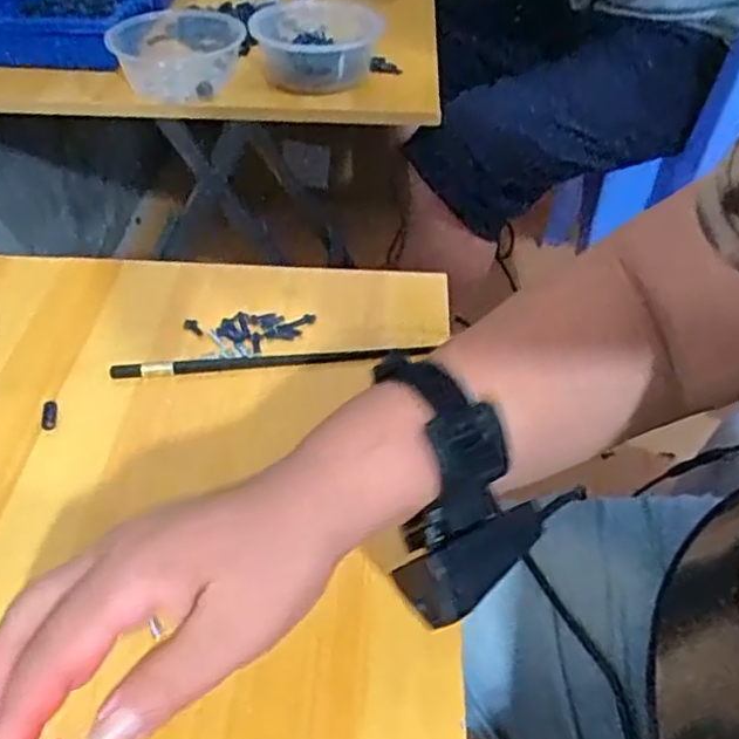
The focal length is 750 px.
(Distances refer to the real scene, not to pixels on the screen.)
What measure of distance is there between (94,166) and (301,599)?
41.01 inches

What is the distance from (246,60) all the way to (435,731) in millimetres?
694

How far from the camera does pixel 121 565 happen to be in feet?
0.807

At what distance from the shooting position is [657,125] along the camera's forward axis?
2.672ft

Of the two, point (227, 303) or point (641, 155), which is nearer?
point (227, 303)

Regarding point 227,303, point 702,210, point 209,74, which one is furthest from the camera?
point 209,74

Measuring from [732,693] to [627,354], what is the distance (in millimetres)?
132

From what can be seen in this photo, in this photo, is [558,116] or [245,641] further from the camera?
[558,116]

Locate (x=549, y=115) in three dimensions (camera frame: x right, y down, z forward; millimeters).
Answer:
(198, -280, 837)

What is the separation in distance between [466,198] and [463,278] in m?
0.092

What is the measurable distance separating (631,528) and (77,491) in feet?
1.068

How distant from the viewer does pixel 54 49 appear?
2.658 feet

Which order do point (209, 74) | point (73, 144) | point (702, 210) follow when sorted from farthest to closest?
point (73, 144), point (209, 74), point (702, 210)

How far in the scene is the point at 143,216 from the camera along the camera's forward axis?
1295 millimetres

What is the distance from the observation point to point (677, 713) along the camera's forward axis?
0.953 feet

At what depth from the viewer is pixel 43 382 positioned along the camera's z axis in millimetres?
482

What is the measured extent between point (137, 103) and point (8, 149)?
0.355 metres

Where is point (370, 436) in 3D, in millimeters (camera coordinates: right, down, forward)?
(0, 26, 288)

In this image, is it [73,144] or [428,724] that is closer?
[428,724]

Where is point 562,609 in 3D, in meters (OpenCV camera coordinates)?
(0.111, 0.138, 0.437)

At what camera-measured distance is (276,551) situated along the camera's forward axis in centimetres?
25.9

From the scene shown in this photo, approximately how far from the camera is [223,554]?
25.1 cm

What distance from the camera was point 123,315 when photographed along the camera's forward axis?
0.522 m
